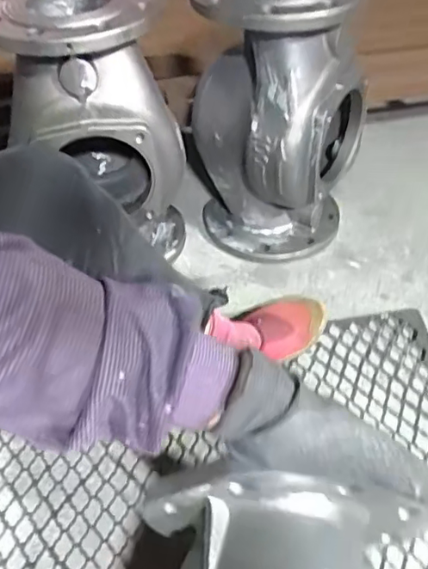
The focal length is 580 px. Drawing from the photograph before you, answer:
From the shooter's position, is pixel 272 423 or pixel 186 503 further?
pixel 186 503

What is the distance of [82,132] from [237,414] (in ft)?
1.551

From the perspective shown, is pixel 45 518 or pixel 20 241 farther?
pixel 45 518

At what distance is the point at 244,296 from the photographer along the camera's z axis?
85.1 cm

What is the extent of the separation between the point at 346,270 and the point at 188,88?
1.324 ft

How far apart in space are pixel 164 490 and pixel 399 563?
0.971 feet

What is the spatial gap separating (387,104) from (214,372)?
0.976 metres

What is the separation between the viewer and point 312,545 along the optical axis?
0.354 metres

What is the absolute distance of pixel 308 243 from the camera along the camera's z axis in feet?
2.903

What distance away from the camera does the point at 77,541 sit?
1.930ft

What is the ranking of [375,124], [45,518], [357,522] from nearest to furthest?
[357,522] < [45,518] < [375,124]

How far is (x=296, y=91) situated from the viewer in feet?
2.224

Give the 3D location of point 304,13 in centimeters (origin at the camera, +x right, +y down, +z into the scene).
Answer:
(9.9, -29.8, 62.8)

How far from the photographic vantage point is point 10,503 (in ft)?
2.030

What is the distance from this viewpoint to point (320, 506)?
1.234ft

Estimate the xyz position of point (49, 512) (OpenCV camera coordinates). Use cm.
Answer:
(-17.3, 24.1, 61.0)

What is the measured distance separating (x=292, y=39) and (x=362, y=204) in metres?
0.420

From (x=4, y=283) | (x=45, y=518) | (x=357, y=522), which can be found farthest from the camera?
(x=45, y=518)

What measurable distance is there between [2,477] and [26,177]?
0.399 m

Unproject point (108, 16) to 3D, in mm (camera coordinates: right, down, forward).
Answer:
(-116, -295, 630)

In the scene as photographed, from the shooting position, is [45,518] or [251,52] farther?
[251,52]

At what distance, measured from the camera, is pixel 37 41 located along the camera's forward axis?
0.593m

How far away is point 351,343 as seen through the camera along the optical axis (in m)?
0.757
